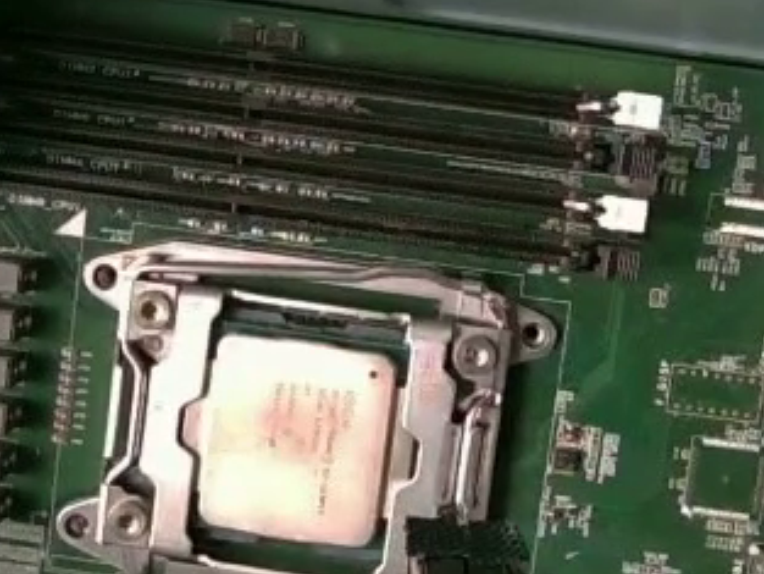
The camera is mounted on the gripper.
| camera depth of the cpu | 204 mm |
